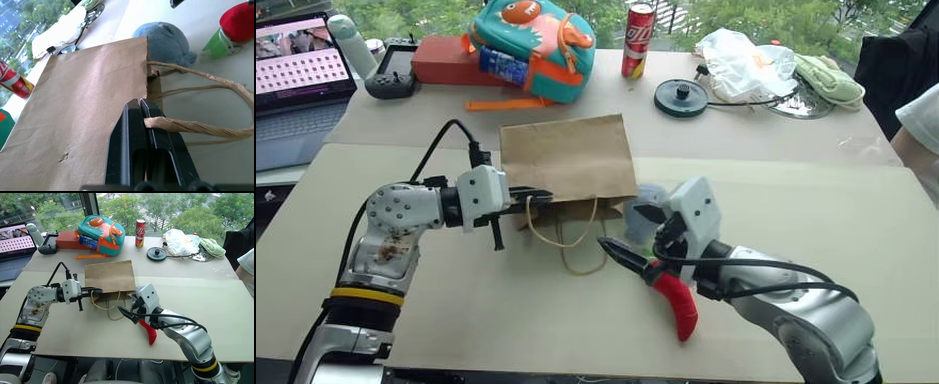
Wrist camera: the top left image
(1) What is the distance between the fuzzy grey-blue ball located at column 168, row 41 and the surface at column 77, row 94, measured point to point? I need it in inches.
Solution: 5.3 in
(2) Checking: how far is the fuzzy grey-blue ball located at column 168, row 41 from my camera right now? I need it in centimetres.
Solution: 20.4 cm
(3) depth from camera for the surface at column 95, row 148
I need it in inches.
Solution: 4.5 in
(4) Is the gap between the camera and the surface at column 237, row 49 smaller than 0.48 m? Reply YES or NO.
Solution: YES
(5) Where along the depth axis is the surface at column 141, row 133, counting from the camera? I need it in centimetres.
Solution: 6.2 cm
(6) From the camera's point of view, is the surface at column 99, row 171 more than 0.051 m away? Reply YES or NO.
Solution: YES
